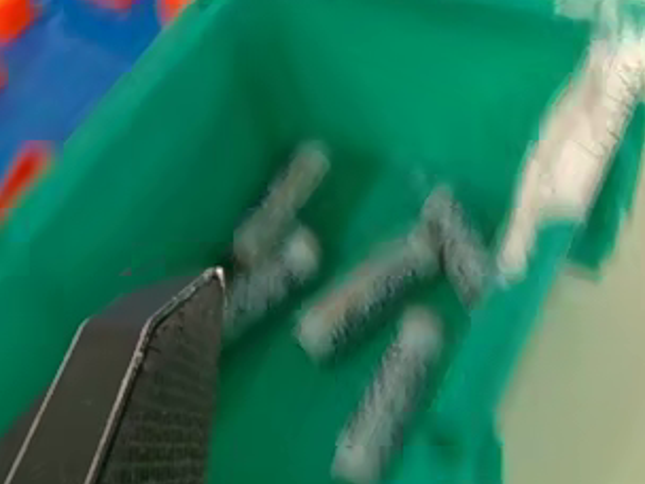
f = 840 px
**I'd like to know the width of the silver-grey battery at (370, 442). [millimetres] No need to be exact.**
13

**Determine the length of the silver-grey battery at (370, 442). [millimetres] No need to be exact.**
49

